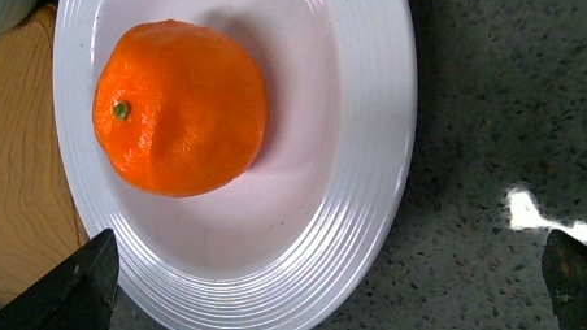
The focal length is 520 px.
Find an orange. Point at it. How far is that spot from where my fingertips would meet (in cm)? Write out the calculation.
Where the fingertips would meet: pixel (317, 243), depth ≈ 10.0 cm
Orange: pixel (179, 107), depth ≈ 18.5 cm
Forward = object depth - fingertip depth = 18.5 - 10.0 = 8.5 cm
Right of the fingertips ≈ -4.2 cm
Down from the fingertips ≈ -3.0 cm
Straight-line distance = sqrt(forward^2 + right^2 + down^2) = sqrt(8.5^2 + (-4.2)^2 + (-3.0)^2) = 9.9 cm
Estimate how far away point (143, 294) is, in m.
0.25
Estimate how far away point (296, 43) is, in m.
0.21
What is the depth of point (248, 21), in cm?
22.7
